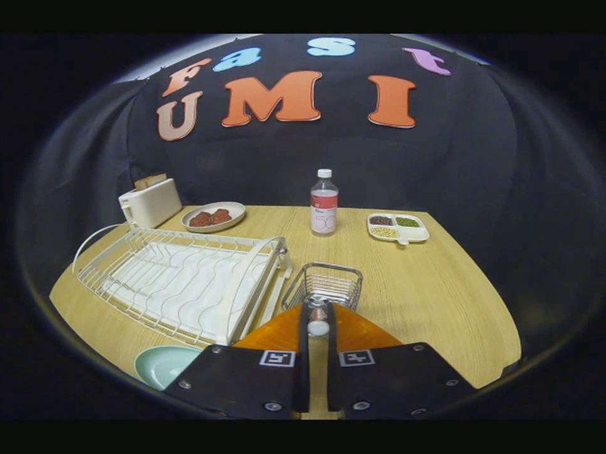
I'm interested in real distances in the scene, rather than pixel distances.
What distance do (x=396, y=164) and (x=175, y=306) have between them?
2.312 feet

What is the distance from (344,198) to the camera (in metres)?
0.666

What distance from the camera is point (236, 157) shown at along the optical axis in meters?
0.647

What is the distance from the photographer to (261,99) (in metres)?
0.528

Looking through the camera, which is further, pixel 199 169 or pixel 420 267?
pixel 199 169

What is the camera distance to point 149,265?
377 millimetres

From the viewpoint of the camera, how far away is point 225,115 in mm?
568

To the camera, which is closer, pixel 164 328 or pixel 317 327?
pixel 317 327

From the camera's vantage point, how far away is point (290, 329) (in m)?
0.102

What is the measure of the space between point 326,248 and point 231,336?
314 millimetres

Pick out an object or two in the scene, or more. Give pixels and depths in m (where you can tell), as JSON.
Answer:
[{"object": "spoon", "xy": [319, 326], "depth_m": 0.106}, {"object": "dish rack", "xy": [180, 284], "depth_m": 0.331}, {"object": "plate", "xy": [162, 364]}, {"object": "basket", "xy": [326, 284], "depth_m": 0.291}]

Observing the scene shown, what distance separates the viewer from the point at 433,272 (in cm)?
33.6

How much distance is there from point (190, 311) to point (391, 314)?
319mm

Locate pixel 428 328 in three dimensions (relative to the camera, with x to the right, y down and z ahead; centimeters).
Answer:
(18.2, 16.9, 22.5)

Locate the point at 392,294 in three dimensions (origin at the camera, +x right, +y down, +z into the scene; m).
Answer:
(0.147, 0.127, 0.300)

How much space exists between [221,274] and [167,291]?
0.120 meters

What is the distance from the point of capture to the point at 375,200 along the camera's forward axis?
0.653 m
